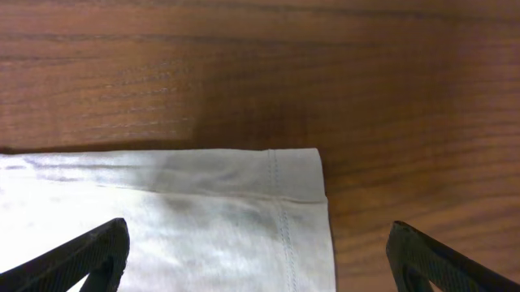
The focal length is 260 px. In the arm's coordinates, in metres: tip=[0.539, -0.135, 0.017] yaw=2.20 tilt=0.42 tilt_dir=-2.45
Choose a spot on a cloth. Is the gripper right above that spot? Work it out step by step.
Cloth: pixel (221, 208)
Spot straight below the gripper: (259, 220)
Error right in the picture ≈ -0.018 m
Error up in the picture ≈ 0.006 m
Picture right, in the arm's axes = (cos(yaw), sin(yaw)) = (cos(2.20), sin(2.20)) = (-0.589, 0.808)
Picture up, in the arm's axes = (-sin(yaw), cos(yaw)) = (-0.808, -0.589)
Move = error right × picture right + error up × picture up = -0.018 × (-0.589, 0.808) + 0.006 × (-0.808, -0.589) = (0.006, -0.018) m
Target = tip + move = (0.539, -0.135) + (0.006, -0.018) = (0.545, -0.153) m
Length of the move = √(0.006² + (-0.018)²) = 0.019 m
Lined up (within 0.02 m)? 0.019 < 0.02, so yes
